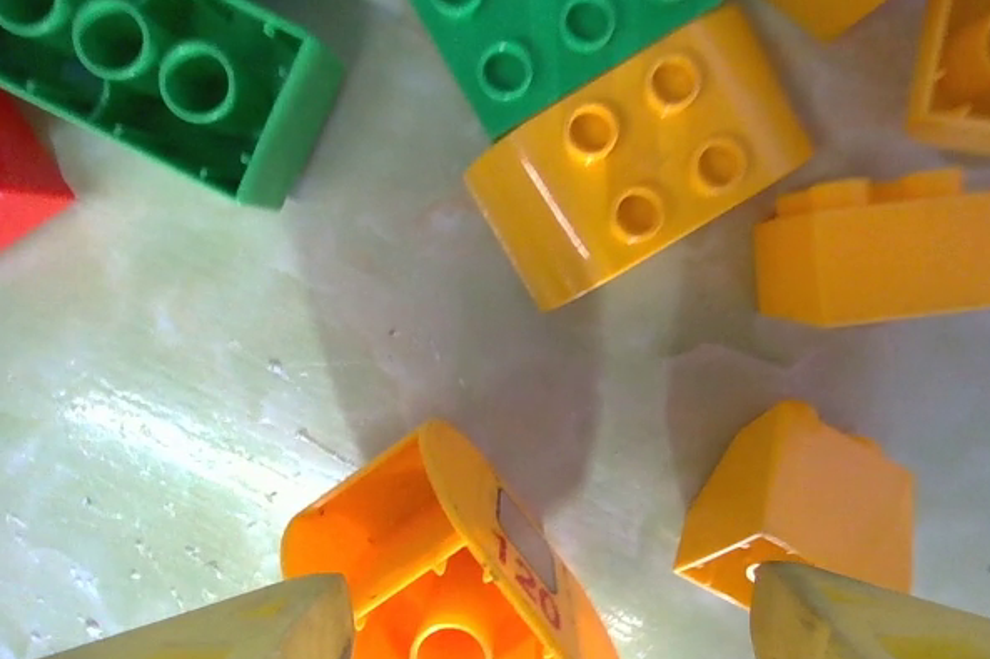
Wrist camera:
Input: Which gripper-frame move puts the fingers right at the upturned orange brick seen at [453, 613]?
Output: left: 1.6 cm, down: 1.1 cm and forward: 0.8 cm
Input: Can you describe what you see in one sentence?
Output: I see several orange-yellow, green and red toy bricks lying at different angles on a pale, mottled surface, with my two gripper fingers at the bottom.
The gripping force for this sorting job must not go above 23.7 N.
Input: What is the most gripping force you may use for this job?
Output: 23.7 N
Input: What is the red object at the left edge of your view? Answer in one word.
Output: Brick
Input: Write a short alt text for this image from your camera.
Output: Colourful toy building bricks scattered on a pale, shiny surface in front of two gripper fingertips.
